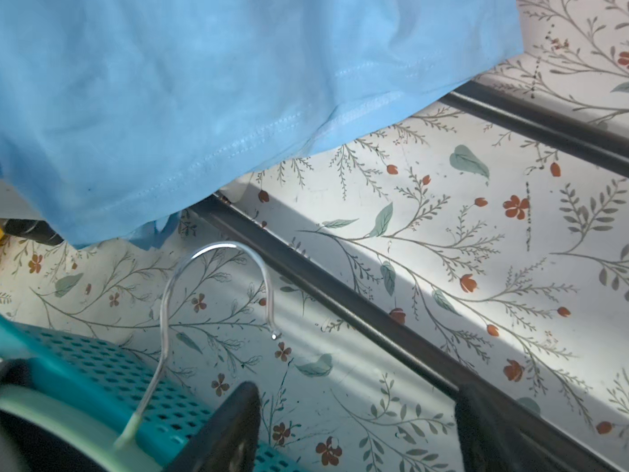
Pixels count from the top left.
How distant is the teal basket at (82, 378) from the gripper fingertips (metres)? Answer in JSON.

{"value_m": 0.137}

